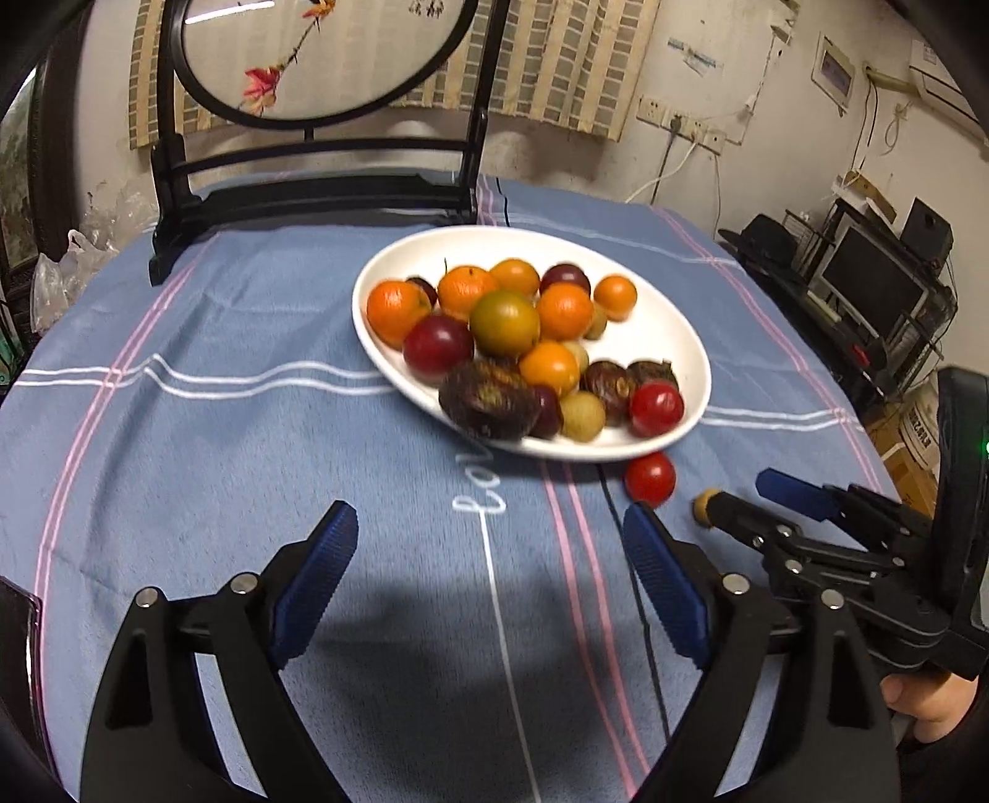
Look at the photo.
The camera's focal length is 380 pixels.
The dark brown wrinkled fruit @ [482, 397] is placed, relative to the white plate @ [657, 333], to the left in this shot.
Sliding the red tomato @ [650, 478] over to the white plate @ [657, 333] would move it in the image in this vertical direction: up.
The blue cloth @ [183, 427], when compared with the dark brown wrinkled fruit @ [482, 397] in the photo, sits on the left.
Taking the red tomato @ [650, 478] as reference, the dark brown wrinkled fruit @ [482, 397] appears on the left side in the photo.
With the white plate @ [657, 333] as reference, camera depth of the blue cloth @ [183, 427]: closer.
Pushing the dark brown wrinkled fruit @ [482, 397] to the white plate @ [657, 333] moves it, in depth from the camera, farther
